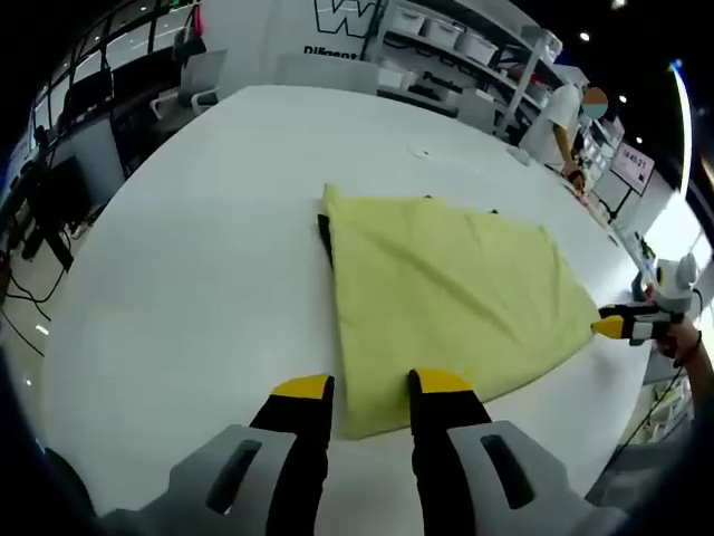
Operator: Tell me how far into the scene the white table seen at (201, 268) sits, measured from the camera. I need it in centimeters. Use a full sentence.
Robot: Seen from the camera, the white table seen at (201, 268) lies at a depth of 14.9 cm.
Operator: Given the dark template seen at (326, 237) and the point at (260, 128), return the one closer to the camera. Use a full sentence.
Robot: Between the dark template seen at (326, 237) and the point at (260, 128), the lens is nearest to the dark template seen at (326, 237).
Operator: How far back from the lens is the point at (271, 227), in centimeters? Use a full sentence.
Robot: The point at (271, 227) lies at roughly 19.0 cm from the camera.
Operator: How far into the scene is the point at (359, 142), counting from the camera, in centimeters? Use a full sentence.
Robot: The distance from the camera to the point at (359, 142) is 35.3 cm.
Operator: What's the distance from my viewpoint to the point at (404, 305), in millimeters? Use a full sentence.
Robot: The distance from the camera to the point at (404, 305) is 163 mm.
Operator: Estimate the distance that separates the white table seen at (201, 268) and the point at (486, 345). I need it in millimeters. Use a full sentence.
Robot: The actual distance between the white table seen at (201, 268) and the point at (486, 345) is close to 225 mm.
